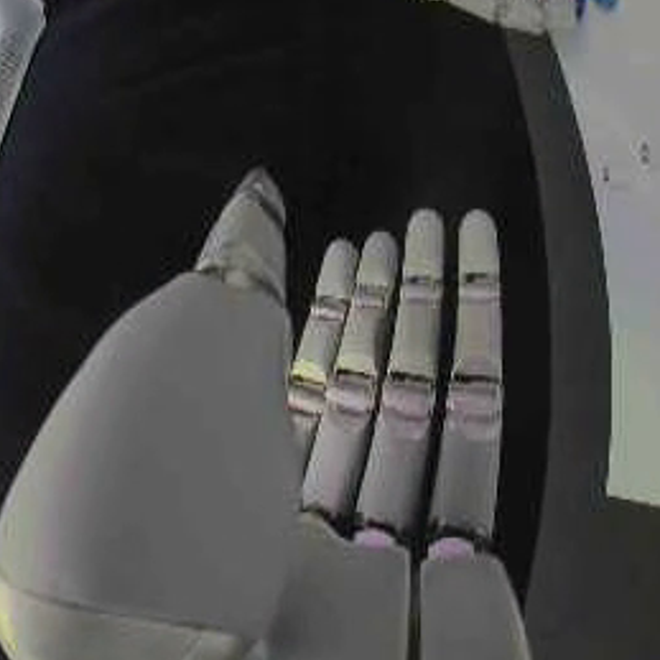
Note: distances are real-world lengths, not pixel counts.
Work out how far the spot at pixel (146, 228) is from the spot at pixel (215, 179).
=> Close to 17.4 cm.
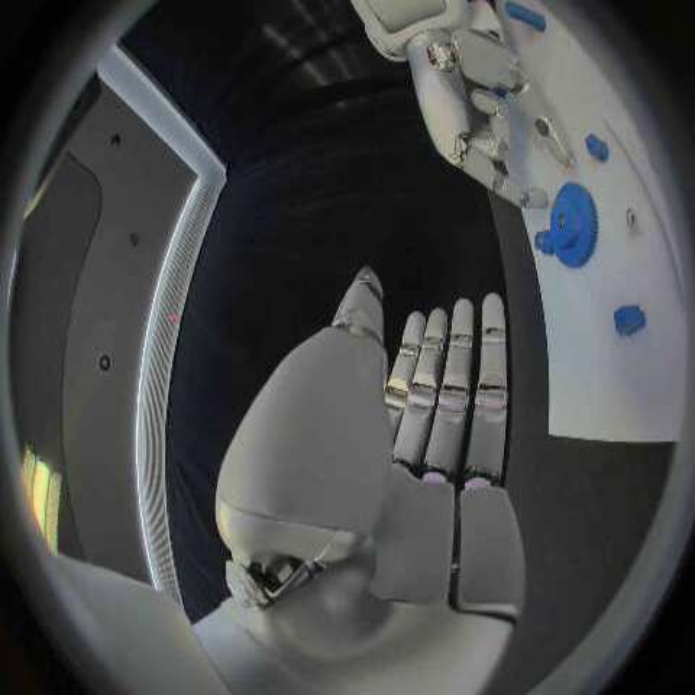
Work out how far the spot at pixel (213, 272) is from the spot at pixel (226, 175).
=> Close to 78.7 cm.
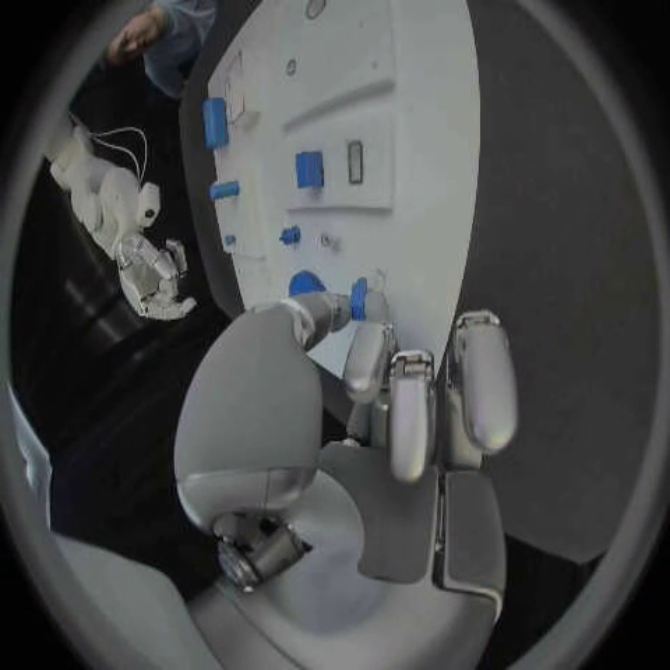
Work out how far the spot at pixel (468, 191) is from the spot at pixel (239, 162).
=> Close to 26.0 cm.
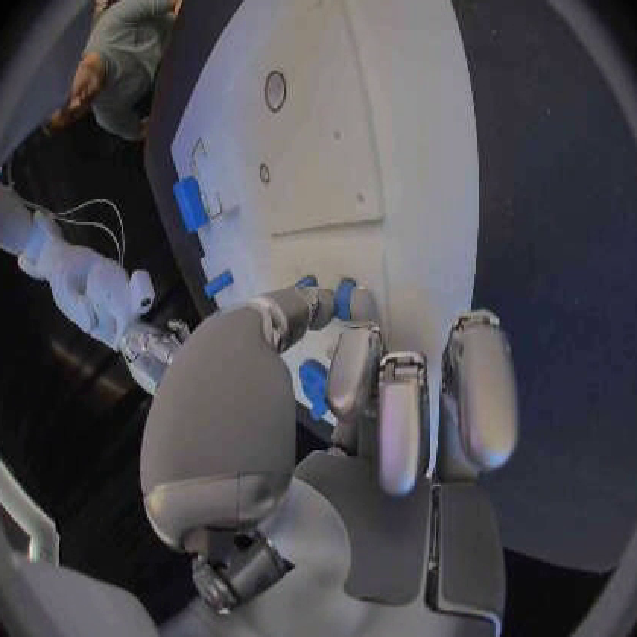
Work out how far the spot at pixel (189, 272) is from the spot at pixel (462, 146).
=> Close to 55.4 cm.
